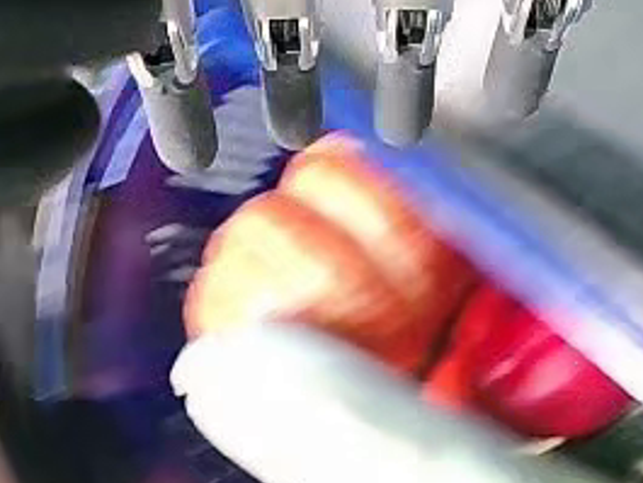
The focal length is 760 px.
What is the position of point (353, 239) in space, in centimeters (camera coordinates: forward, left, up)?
(46.7, -1.8, 0.1)

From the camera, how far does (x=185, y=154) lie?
17.7 cm

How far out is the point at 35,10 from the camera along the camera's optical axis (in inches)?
2.20

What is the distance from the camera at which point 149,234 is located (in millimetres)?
559

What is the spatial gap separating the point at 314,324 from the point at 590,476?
17.7 cm

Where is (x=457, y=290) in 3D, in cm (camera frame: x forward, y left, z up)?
(49.2, -8.7, -3.2)

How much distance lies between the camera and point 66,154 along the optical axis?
0.213ft

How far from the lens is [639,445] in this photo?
450 millimetres

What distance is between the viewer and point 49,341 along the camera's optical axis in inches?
21.09

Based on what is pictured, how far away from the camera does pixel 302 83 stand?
17.3 centimetres

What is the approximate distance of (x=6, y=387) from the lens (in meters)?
0.520

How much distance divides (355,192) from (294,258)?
5.5 centimetres

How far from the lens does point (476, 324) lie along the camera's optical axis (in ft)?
1.582

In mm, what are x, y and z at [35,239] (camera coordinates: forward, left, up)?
(536, 195, 0)

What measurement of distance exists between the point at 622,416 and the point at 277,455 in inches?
8.28

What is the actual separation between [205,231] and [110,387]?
0.134 m

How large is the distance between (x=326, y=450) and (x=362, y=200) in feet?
0.530
